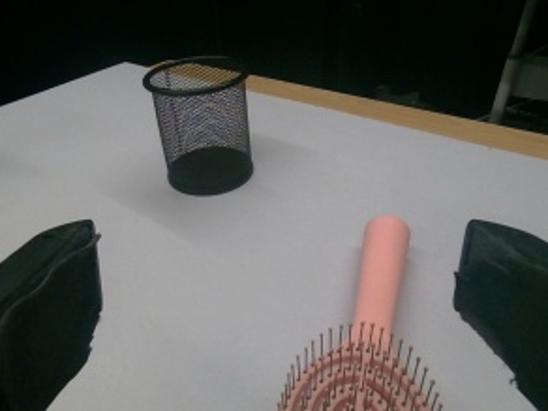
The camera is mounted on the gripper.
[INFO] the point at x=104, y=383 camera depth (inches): 8.6
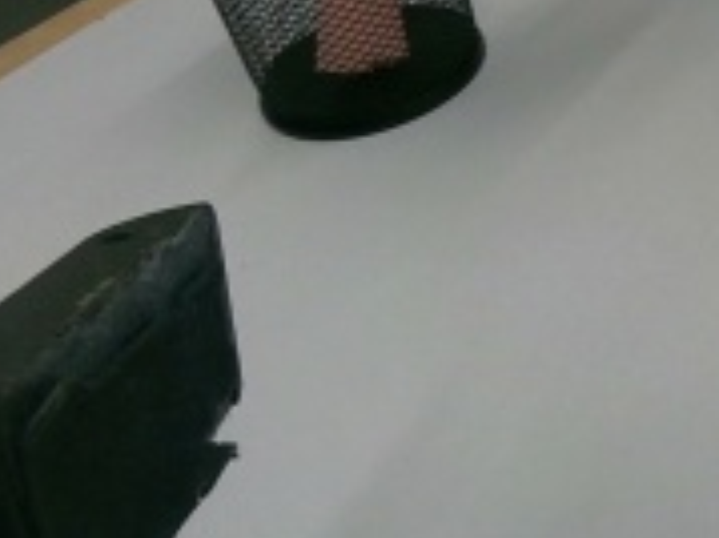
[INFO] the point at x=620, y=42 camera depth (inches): 11.6
